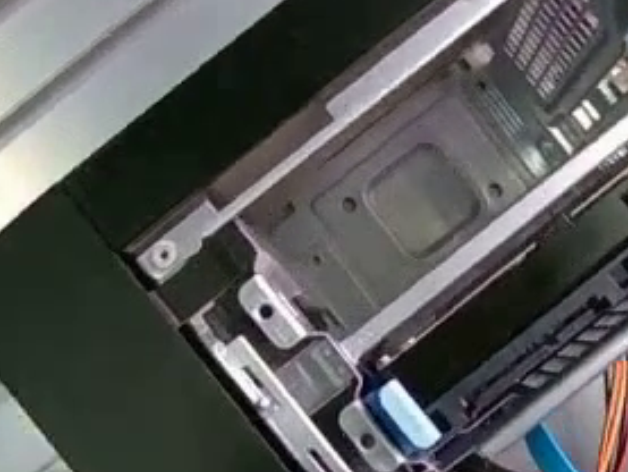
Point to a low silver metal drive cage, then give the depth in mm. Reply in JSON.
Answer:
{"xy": [427, 200], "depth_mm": 358}

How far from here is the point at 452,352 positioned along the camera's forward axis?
20.0 cm

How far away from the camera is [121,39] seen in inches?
14.88

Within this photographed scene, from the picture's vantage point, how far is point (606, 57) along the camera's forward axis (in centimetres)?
26.0

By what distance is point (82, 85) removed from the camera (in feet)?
1.239

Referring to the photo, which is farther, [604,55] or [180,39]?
[180,39]

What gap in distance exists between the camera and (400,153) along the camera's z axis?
36.0 cm

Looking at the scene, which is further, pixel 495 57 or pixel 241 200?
pixel 495 57

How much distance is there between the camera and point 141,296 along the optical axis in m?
0.187

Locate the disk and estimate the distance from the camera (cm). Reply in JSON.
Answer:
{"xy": [552, 368], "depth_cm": 20.4}

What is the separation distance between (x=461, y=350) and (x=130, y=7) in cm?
23.9

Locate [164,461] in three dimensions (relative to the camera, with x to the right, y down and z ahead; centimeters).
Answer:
(-3.1, 4.7, 18.4)

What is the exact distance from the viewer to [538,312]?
20.0cm

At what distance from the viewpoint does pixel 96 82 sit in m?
0.377

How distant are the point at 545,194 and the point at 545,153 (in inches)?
6.25

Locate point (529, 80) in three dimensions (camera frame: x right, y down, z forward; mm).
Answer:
(81, -58, 340)

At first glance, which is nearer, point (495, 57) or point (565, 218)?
point (565, 218)

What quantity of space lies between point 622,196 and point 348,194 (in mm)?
169

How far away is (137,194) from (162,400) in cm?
4.3
